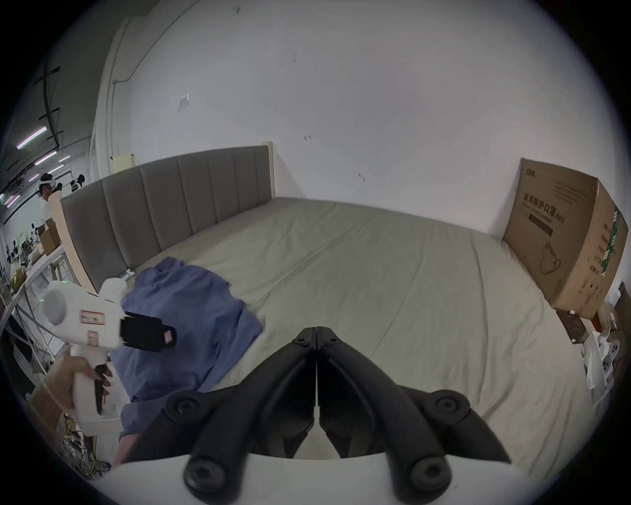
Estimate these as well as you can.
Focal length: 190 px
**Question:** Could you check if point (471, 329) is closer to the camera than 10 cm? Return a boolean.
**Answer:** False

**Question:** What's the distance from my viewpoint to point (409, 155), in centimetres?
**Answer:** ~78.8 cm.

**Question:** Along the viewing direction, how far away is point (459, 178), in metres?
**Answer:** ~0.720 m.

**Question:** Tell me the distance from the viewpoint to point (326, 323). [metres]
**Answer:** ~0.335 m.

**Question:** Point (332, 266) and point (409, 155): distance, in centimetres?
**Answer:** ~74.6 cm.

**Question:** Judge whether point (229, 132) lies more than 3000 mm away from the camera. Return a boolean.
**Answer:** False

